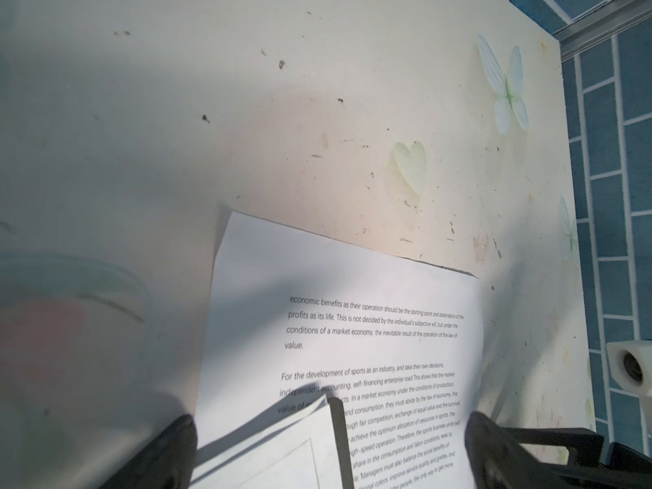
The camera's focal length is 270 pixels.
(1) How far are pixel (75, 267) and pixel (516, 151) from each other?
A) 56.8 cm
B) 36.0 cm
Solution: B
(2) What is the direct line distance between pixel (478, 138) and pixel (71, 205)?
A) 27.2 cm
B) 18.5 cm
Solution: A
(3) Depth reading at pixel (478, 138)?
A) 45.6 cm
B) 162.0 cm
C) 24.2 cm
D) 85.9 cm
Solution: C
(4) Ranking pixel (355, 173) and pixel (217, 433) by distance from the camera, which comes out farther?
A) pixel (355, 173)
B) pixel (217, 433)
Solution: A
(5) Which is farther away in this picture, pixel (516, 151) or pixel (32, 364)?
A) pixel (32, 364)
B) pixel (516, 151)
Solution: B
(6) Camera distance of pixel (75, 267)?
A) 16.9 cm
B) 72.5 cm
C) 8.2 cm
D) 35.0 cm
Solution: C
(7) Estimate how far from the lens pixel (71, 205) is.
A) 8.3 cm
B) 5.2 cm
Solution: A
